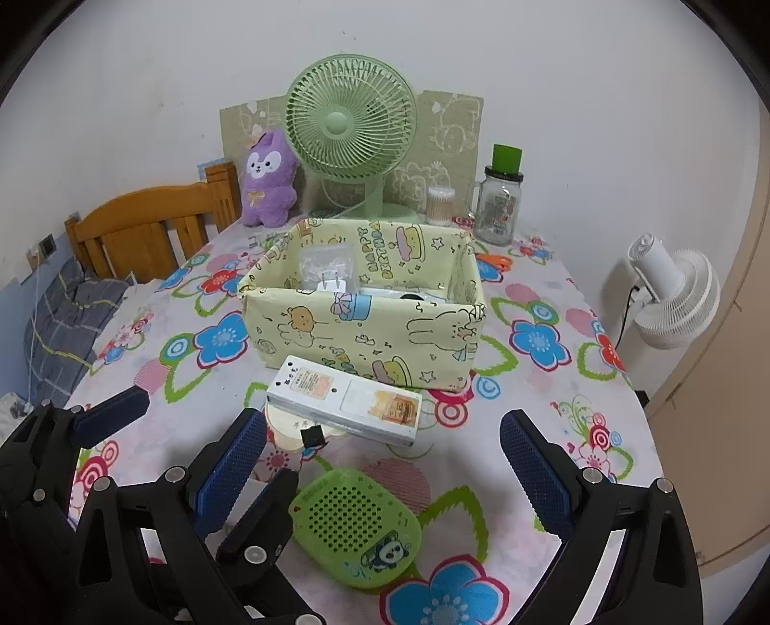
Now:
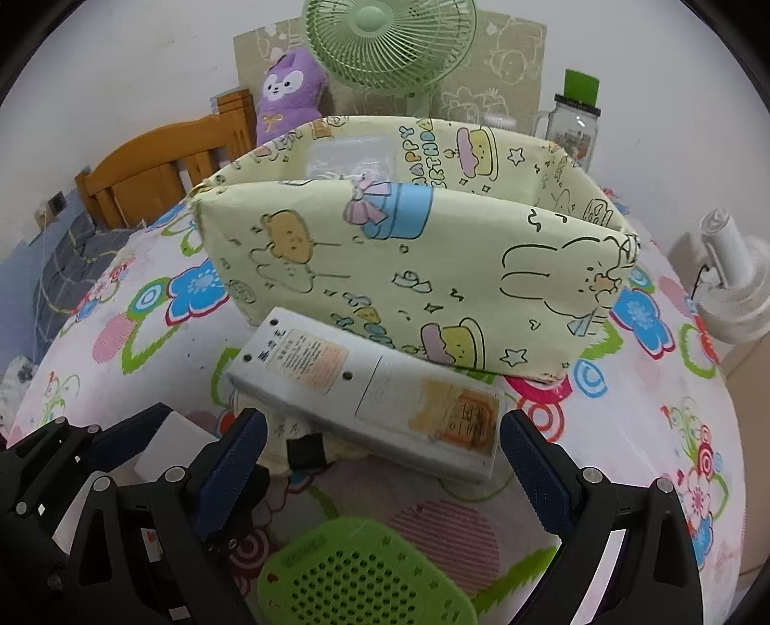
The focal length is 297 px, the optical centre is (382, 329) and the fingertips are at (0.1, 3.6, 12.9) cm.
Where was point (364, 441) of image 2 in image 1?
[345, 423]
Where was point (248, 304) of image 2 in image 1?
[269, 354]
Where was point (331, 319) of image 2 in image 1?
[322, 361]
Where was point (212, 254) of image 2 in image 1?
[250, 323]
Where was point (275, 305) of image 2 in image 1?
[289, 354]
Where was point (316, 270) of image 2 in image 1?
[315, 335]
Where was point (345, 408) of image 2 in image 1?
[334, 407]
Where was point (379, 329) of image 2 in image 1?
[349, 365]
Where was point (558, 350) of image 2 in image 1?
[452, 370]
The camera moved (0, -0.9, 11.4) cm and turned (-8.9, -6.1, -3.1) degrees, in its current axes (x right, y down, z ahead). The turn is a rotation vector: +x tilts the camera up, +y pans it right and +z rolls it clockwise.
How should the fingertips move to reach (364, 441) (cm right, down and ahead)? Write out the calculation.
Same point in image 1: (345, 423)
Lens distortion: small
With the camera's turn undone = (345, 423) rotated by (8.9, 6.1, 3.1) degrees = (374, 373)
Shift in y = 373 - 441 = -68 px
Pixels from centre = 373 - 329 = 44 px
Depth = (focal length · move down - pixels from centre · move ahead) / shift = (297 · (-0.9) - 44 · 11.4) / (-68) = (-267.3 - 501.6) / (-68) = -768.9 / (-68) = 11.3 cm
Right of the camera ≈ -0.7 cm
Down from the camera ≈ 4.5 cm
Offset = (right, down, depth) - fingertips = (-0.7, 4.5, 11.3) - (0.1, 3.6, 12.9) = (-0.8, 0.9, -1.6) cm
Between the fingers? yes
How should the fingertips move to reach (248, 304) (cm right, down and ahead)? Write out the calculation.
Same point in image 1: (269, 354)
Lens distortion: small
With the camera's turn undone = (269, 354) rotated by (8.9, 6.1, 3.1) degrees = (304, 303)
Shift in x = 304 - 248 = 56 px
Pixels from centre = 304 - 382 = -78 px
Depth = (focal length · move right - pixels from centre · move ahead) / shift = (297 · 0 - (-78) · 11.4) / 56 = (0 - (-889.2)) / 56 = 889.2 / 56 = 15.9 cm
Right of the camera ≈ -7.8 cm
Down from the camera ≈ -1.4 cm
Offset = (right, down, depth) - fingertips = (-7.8, -1.4, 15.9) - (0.1, 3.6, 12.9) = (-7.9, -5.0, 3.0) cm
Between the fingers? no
